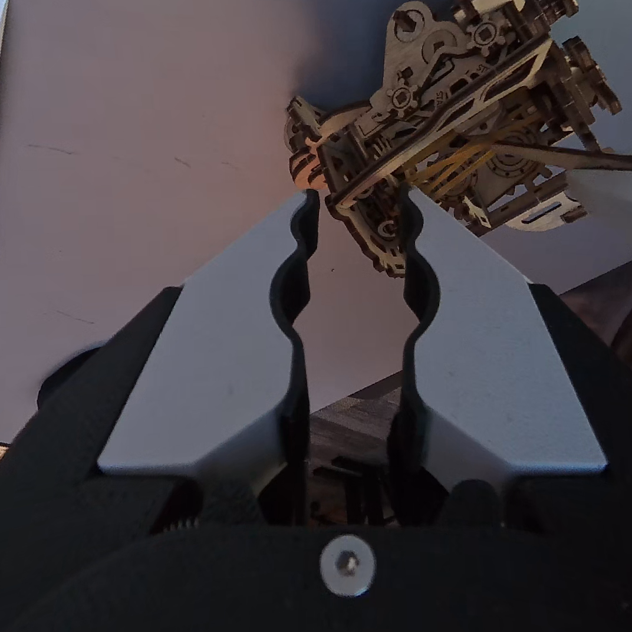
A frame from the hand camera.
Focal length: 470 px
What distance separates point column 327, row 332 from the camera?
Depth: 33.3 cm.
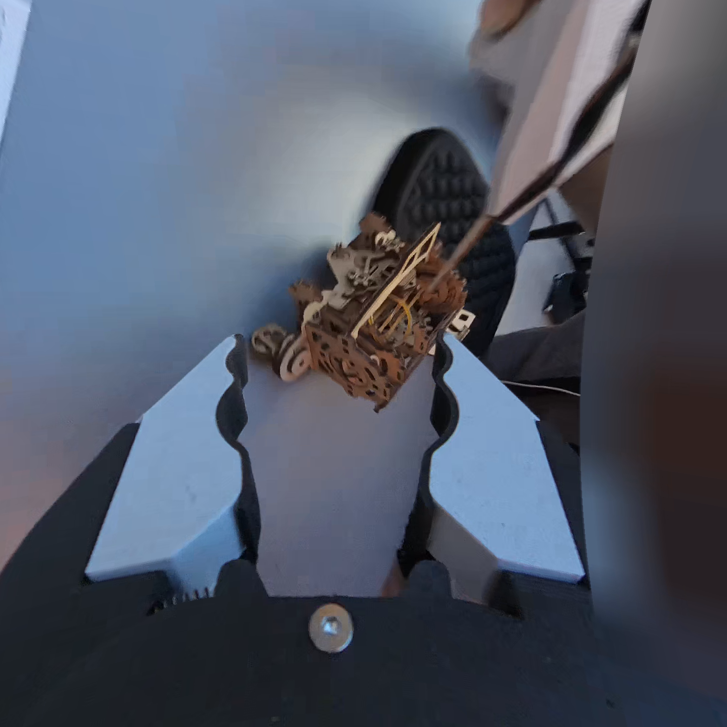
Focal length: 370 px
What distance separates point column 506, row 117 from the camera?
Depth: 34.9 cm.
